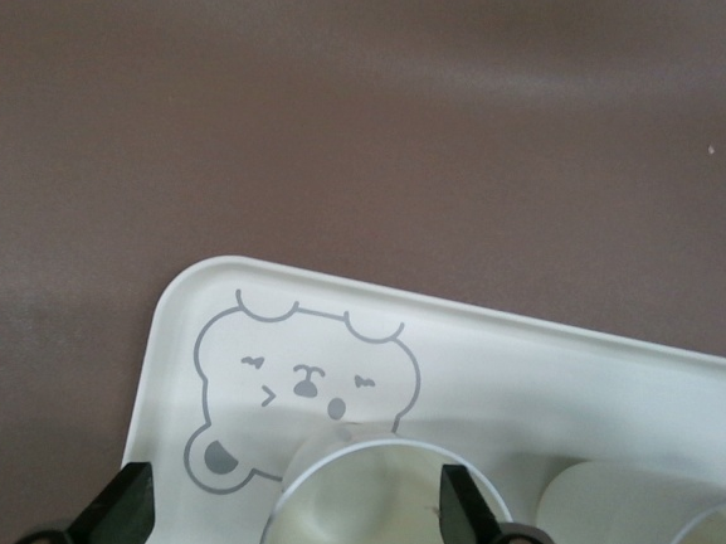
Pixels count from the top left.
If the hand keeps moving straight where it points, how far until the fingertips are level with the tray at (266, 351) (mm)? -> about 59 millimetres
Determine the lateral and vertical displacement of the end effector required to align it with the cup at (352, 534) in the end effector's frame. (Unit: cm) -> right: 2.2 centimetres, down: 4.4 centimetres
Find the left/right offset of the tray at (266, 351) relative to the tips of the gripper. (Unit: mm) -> left: 17 millimetres
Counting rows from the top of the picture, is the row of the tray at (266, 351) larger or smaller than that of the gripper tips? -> smaller
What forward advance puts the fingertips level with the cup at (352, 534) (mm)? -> about 49 millimetres
